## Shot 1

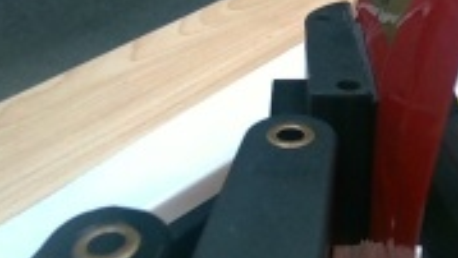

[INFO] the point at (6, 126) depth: 344 millimetres
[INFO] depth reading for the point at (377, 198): 84 millimetres
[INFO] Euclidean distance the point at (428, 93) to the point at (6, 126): 314 millimetres
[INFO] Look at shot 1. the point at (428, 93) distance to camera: 68 millimetres
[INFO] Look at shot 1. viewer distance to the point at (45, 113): 350 millimetres
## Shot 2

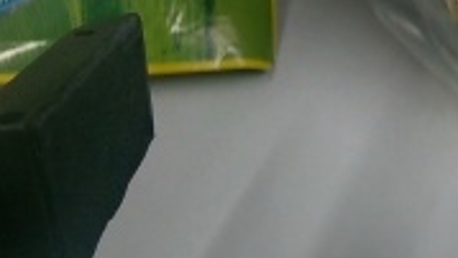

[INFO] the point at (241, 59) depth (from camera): 150 millimetres
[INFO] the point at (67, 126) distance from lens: 79 millimetres
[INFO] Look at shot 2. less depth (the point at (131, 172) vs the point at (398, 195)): the point at (131, 172)
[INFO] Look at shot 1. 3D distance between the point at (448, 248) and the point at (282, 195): 25 millimetres
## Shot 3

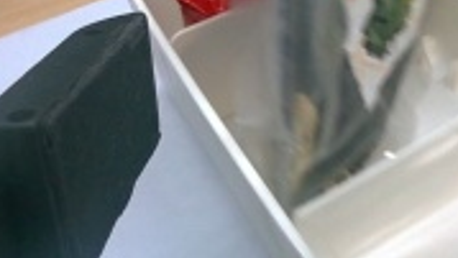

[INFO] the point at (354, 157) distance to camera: 191 millimetres
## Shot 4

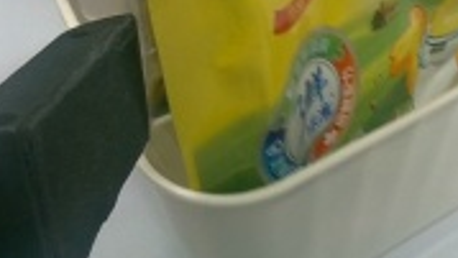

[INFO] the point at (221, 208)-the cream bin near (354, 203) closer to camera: the point at (221, 208)
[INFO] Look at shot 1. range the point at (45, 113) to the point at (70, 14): 1252 millimetres
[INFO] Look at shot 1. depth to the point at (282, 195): 67 millimetres
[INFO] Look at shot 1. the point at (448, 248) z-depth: 73 millimetres
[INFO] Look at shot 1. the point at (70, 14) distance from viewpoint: 1528 millimetres
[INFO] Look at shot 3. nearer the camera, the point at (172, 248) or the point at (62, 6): the point at (172, 248)
